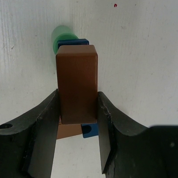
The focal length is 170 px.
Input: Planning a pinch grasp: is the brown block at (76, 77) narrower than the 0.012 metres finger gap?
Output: No.
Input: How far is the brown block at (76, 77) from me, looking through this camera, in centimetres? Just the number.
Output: 12.4
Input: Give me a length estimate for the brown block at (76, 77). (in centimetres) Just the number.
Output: 6.2
